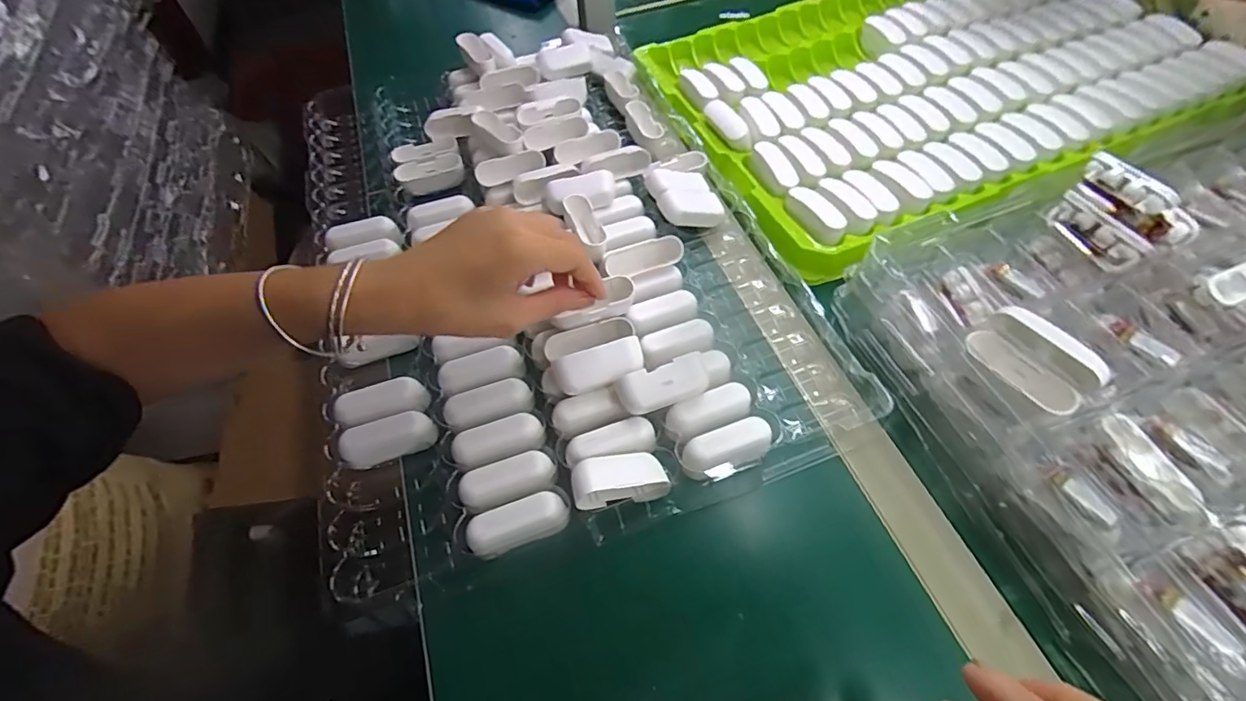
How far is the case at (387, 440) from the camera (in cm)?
37.7
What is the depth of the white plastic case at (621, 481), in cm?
34.4
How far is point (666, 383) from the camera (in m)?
0.36
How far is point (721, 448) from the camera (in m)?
0.35
